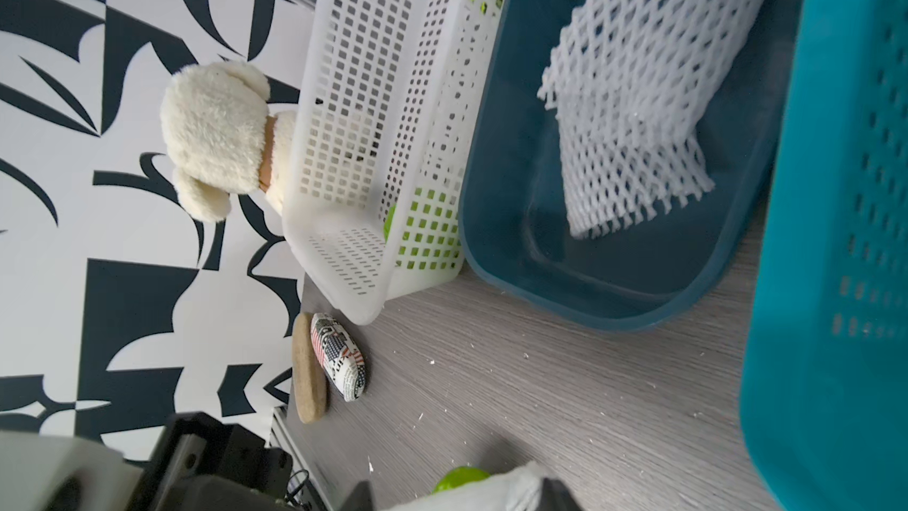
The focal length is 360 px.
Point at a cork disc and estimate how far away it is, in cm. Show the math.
Location: (309, 376)
Edge pixels: (298, 314), (316, 420)
Span in pixels = sqrt((316 - 298)^2 + (420 - 314)^2) = 108 px
Actual span: about 15.8 cm
Distance from the camera = focal length * actual span / span in pixels = 360 * 15.8 / 108 = 52.7 cm
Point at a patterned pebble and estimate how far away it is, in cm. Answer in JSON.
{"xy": [339, 361], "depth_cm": 45.6}
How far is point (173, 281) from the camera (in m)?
0.598
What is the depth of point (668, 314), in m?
0.151
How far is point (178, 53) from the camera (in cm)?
53.8
